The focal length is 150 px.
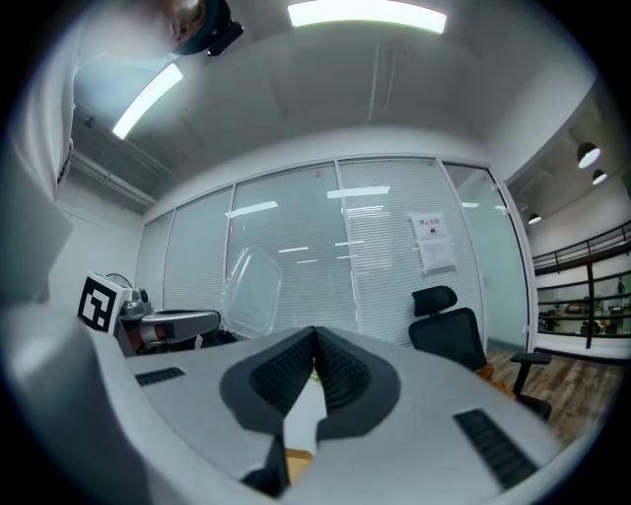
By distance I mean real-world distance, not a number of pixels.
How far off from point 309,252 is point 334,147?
118.4cm

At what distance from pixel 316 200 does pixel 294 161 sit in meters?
0.592

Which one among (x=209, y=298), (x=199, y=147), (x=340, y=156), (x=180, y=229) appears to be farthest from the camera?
(x=199, y=147)

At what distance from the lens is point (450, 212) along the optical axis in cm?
105.6

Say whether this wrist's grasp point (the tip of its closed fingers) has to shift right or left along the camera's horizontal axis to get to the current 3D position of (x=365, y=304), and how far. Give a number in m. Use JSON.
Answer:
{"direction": "right", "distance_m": 0.349}

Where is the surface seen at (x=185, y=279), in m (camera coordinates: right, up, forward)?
(-1.405, -0.295, 1.275)

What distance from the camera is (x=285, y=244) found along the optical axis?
1.186m

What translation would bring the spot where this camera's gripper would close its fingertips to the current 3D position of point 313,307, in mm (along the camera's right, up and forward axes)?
(-22, -346, 929)

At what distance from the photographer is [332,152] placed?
1382mm

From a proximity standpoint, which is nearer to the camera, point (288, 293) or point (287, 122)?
point (288, 293)

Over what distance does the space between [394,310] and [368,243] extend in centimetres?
53.2

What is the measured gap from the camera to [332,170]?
1.317 meters

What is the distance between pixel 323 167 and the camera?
1.343 meters

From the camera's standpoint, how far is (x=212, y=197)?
1.487 metres

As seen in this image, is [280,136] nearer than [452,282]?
No

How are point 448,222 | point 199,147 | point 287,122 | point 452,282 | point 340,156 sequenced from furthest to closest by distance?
point 199,147, point 287,122, point 340,156, point 448,222, point 452,282

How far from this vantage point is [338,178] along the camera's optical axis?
127.4cm

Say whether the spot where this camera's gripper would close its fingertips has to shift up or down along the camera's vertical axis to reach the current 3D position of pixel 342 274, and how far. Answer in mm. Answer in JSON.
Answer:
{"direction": "down", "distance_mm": 111}

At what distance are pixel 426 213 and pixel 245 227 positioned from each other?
1.611 metres

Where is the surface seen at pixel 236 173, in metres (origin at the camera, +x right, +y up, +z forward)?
(-0.960, 0.940, 1.517)

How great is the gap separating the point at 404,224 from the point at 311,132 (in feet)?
4.963

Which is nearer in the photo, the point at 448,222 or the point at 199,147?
the point at 448,222

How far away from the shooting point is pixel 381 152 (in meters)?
1.307

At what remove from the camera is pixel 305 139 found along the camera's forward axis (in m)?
1.492

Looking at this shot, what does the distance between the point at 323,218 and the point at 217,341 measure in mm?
1227

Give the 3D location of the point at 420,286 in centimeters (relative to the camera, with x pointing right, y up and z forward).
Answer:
(77.3, -25.7, 96.6)

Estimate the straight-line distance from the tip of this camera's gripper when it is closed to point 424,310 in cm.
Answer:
104.6
